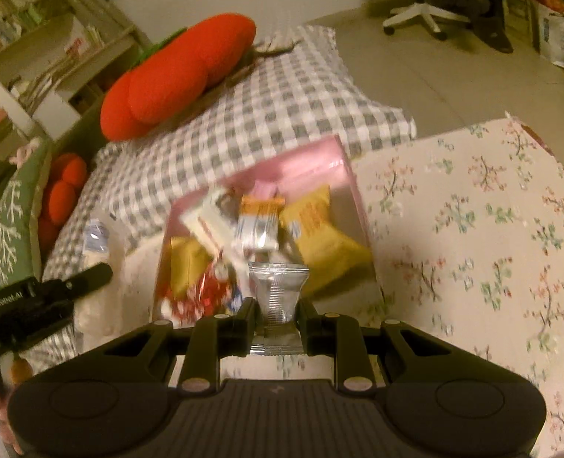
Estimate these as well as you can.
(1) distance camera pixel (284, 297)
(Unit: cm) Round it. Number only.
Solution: 13
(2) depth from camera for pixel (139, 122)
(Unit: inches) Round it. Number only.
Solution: 16
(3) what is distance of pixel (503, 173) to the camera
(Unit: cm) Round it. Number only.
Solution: 23
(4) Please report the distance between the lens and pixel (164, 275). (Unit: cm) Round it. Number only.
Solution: 31
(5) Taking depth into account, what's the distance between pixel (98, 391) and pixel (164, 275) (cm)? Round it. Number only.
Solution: 29
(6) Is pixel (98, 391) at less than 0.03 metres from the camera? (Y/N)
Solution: N
